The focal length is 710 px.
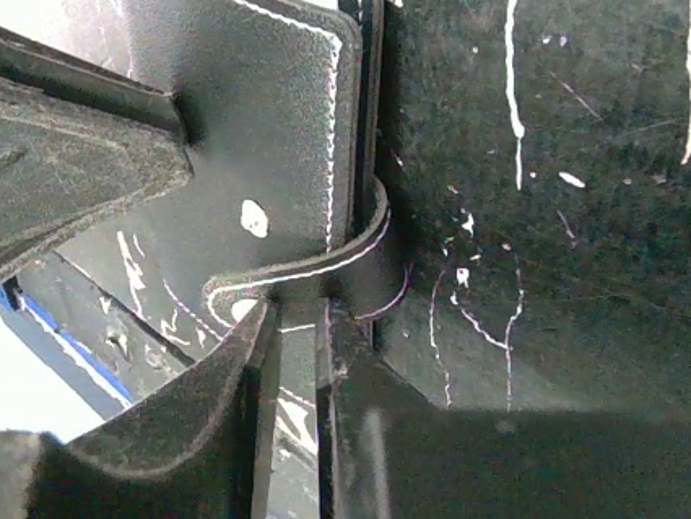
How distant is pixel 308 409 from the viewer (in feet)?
0.738

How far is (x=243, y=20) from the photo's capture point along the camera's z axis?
13.4cm

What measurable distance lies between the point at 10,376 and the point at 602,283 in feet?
1.819

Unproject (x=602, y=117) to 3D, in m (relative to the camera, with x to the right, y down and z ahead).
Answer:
(0.040, -0.022, 0.108)

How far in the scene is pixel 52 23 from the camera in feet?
0.722

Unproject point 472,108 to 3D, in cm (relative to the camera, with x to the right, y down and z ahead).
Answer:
(2.2, -2.7, 12.5)

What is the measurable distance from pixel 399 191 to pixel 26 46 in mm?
85

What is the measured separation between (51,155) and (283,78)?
0.165ft

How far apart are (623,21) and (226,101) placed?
0.268 ft

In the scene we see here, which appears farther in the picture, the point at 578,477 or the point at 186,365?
the point at 186,365

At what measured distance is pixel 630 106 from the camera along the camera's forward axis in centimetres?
10.5

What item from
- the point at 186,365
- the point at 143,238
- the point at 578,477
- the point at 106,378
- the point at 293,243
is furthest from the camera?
the point at 106,378

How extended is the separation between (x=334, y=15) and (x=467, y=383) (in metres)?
0.088

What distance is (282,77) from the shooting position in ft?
0.433

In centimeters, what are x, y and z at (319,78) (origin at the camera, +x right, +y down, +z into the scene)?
(-0.5, -3.2, 12.5)

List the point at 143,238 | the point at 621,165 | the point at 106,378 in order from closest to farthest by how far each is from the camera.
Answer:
the point at 621,165, the point at 143,238, the point at 106,378

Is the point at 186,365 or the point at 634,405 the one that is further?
the point at 186,365

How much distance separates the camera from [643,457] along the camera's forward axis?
1.31 inches

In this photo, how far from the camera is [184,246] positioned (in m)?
0.194

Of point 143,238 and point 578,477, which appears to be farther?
point 143,238

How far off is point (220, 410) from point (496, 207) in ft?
0.226

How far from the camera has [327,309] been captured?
0.137 metres

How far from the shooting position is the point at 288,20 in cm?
12.5
